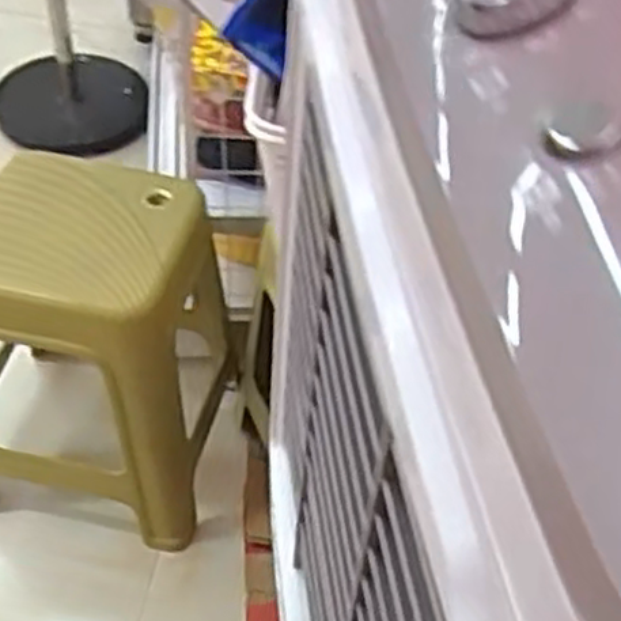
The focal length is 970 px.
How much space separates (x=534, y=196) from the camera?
12.70 inches

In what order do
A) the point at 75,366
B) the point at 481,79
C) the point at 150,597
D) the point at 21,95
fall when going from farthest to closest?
the point at 21,95, the point at 75,366, the point at 150,597, the point at 481,79

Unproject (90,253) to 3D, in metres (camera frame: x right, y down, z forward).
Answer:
(-0.259, -0.067, 1.169)

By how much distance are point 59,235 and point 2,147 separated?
2.492 ft

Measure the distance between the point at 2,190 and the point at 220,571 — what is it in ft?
1.91

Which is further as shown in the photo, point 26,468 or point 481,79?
point 26,468

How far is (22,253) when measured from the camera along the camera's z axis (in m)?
1.17

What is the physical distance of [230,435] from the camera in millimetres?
1473

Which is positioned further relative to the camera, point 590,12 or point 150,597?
point 150,597

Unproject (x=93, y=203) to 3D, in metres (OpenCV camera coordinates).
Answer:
(-0.270, -0.133, 1.237)

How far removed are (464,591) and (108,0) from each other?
1.88m

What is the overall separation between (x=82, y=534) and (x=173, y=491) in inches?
5.96

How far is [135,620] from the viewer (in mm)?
1349

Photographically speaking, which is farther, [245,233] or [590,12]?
[245,233]

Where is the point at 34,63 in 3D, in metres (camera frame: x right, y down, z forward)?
(-0.542, -0.486, 1.979)

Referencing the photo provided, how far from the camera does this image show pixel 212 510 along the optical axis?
139.6 cm

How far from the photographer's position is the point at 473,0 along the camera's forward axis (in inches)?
14.84

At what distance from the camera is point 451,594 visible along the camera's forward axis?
0.34m

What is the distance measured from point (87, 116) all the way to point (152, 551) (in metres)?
0.98

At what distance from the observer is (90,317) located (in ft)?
3.69

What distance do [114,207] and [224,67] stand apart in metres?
0.28

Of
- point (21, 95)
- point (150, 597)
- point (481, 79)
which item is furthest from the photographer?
point (21, 95)

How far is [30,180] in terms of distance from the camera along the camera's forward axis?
4.177 ft
